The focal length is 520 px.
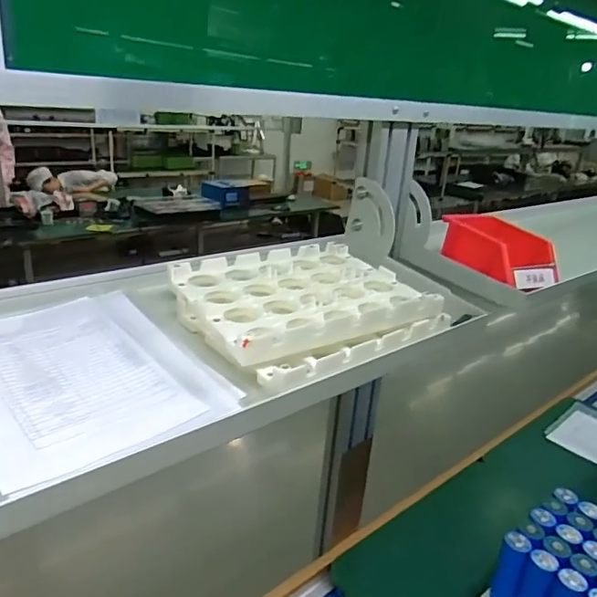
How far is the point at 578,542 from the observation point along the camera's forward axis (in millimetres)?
829

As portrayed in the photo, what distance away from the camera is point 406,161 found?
0.749 m

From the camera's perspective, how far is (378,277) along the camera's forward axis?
0.600m

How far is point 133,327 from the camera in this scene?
1.620 feet

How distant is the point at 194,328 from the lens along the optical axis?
517 millimetres

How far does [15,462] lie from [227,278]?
288 mm

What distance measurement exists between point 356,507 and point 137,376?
2.168 ft

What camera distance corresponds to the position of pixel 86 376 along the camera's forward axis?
426 millimetres

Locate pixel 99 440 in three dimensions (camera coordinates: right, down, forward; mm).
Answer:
(-139, 100, 365)

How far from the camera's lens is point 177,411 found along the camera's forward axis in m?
0.402

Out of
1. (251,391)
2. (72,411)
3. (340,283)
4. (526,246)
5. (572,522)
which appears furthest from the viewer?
(572,522)

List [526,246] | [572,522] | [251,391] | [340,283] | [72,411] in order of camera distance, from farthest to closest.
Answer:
[572,522] > [526,246] > [340,283] > [251,391] > [72,411]

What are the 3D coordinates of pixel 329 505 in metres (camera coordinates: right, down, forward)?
(0.055, 0.374, 0.941)

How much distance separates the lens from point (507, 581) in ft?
2.763

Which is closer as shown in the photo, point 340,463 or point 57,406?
point 57,406

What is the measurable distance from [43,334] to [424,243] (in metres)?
0.529

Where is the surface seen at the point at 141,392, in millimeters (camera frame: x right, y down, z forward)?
(-126, 75, 416)

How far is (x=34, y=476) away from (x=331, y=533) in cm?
72.6

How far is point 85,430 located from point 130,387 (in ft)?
0.182

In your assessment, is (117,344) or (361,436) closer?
(117,344)

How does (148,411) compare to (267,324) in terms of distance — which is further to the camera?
(267,324)

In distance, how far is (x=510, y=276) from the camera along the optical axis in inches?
27.44

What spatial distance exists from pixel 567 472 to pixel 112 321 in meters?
1.244
